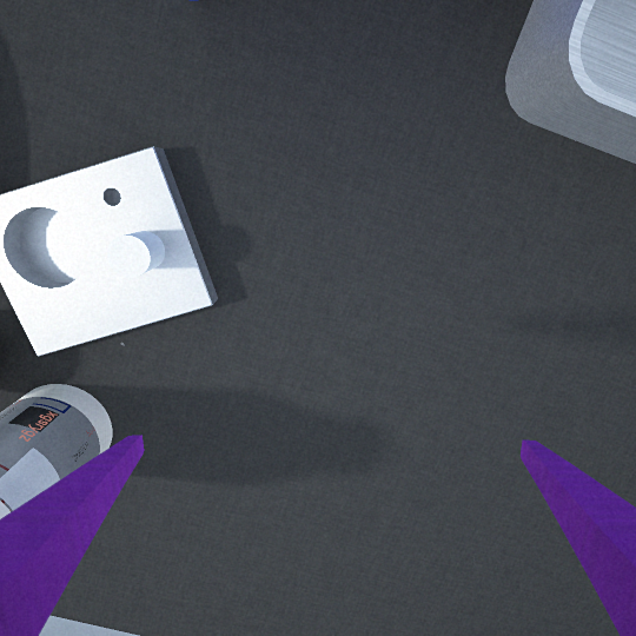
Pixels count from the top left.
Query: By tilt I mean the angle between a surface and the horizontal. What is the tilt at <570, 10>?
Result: 90°
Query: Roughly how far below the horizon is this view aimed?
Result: 74°
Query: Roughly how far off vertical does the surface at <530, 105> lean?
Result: 0°
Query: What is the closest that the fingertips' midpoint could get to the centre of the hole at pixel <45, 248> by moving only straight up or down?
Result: 5 inches
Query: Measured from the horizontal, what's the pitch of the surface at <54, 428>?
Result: 90°
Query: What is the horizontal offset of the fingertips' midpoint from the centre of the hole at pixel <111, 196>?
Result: 4 inches
